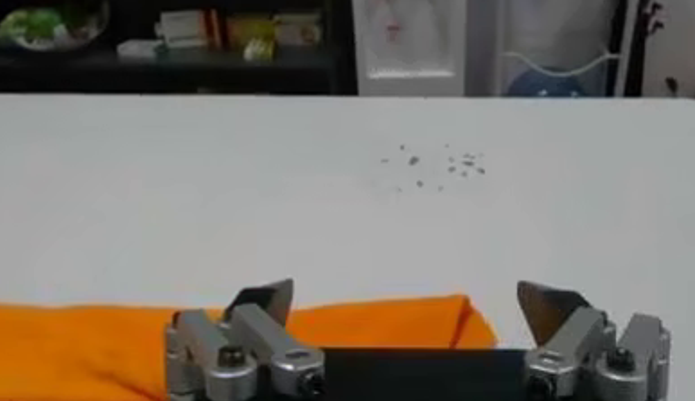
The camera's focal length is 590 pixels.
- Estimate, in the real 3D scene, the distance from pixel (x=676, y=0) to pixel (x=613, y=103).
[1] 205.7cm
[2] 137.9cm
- [2]
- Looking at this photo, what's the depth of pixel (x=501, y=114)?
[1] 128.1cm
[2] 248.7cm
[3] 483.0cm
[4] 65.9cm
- [4]
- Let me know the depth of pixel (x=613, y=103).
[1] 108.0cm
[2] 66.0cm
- [2]
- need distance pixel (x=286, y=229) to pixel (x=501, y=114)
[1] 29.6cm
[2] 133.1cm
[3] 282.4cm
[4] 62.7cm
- [1]
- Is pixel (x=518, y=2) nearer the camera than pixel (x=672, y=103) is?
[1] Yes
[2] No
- [2]
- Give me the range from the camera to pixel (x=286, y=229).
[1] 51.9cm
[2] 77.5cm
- [1]
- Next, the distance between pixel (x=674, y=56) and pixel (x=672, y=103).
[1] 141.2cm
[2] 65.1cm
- [1]
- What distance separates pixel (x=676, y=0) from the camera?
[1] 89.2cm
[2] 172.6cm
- [2]
